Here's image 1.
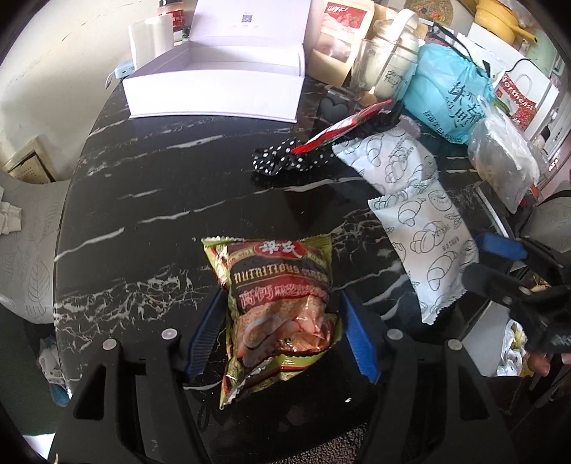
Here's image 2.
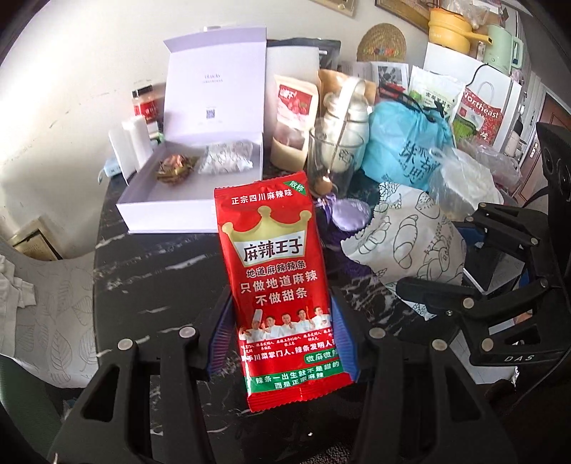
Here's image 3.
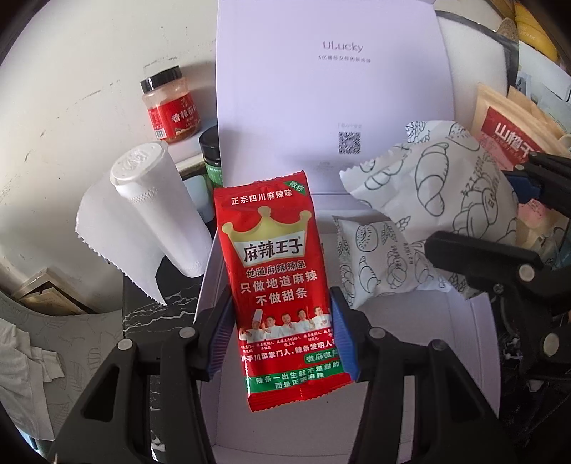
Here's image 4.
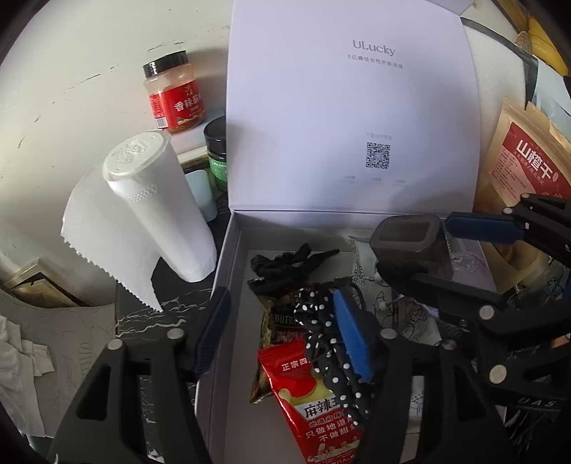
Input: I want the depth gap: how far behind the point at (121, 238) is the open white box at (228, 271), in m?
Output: It's 0.038 m deeper.
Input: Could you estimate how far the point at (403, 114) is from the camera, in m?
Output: I'd estimate 0.133 m.
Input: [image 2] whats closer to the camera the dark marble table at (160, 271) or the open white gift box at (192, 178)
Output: I'd say the dark marble table.
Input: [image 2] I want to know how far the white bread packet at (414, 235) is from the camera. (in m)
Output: Estimated at 0.108 m.
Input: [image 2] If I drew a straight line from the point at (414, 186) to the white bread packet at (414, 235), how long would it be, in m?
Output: approx 0.338 m
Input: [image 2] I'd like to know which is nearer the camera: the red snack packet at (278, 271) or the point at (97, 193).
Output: It looks like the red snack packet at (278, 271) is nearer.
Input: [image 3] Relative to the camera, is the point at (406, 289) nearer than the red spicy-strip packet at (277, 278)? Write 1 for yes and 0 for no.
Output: 0
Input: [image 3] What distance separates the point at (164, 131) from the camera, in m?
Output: The camera is 0.245 m from the point at (164, 131).
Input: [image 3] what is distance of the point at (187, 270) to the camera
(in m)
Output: Estimated at 0.204 m.
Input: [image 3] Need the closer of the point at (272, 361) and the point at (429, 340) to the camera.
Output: The point at (272, 361) is the nearer one.
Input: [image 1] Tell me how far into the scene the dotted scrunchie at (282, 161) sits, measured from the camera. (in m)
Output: Looks like 0.173 m.
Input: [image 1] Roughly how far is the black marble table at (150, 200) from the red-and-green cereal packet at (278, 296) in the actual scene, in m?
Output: It's about 0.138 m.
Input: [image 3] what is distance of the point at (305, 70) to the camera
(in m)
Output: It's roughly 0.144 m from the lens.
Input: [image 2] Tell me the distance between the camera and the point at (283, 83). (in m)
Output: Estimated at 0.354 m.
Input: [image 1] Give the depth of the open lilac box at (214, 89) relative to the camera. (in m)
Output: Roughly 0.196 m from the viewpoint.
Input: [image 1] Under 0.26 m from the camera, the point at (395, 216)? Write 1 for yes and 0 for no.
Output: 1
